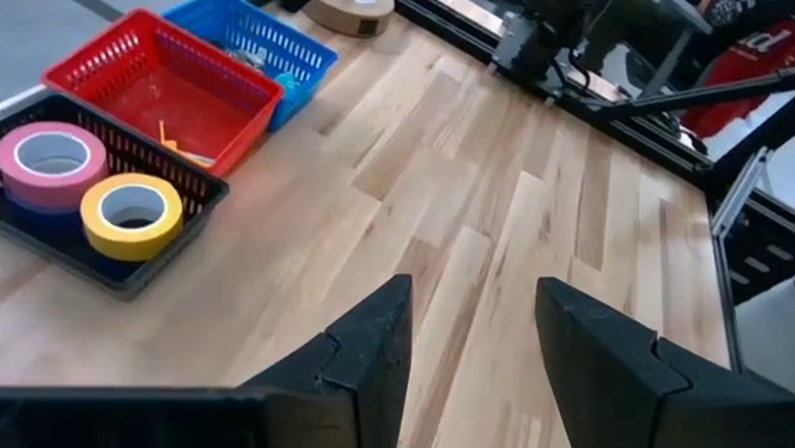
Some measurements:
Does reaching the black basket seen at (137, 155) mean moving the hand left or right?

Left.

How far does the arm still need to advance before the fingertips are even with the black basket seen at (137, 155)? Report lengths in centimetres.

Approximately 25.9 cm.

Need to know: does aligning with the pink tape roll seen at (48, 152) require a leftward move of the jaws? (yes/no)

Yes.

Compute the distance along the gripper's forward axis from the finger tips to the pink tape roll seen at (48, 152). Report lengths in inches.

Approximately 9.0 in.

